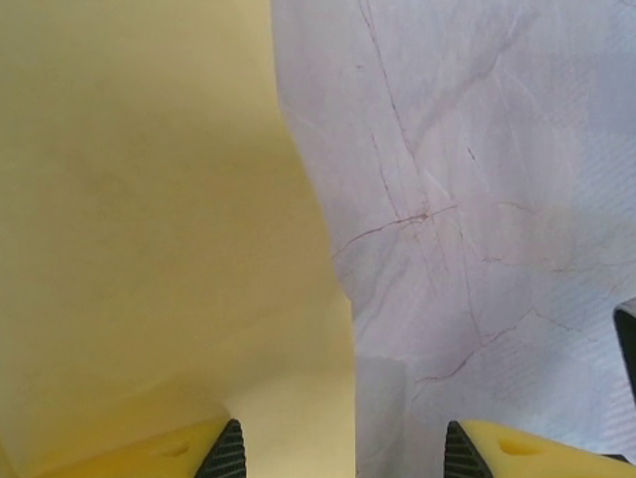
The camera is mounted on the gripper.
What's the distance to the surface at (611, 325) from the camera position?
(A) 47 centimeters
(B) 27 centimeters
B
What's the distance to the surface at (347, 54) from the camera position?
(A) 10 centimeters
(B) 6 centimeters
A
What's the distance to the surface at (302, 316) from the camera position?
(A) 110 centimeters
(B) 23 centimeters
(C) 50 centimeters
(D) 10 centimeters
D
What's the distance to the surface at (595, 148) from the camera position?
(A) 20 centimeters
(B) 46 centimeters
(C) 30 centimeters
A
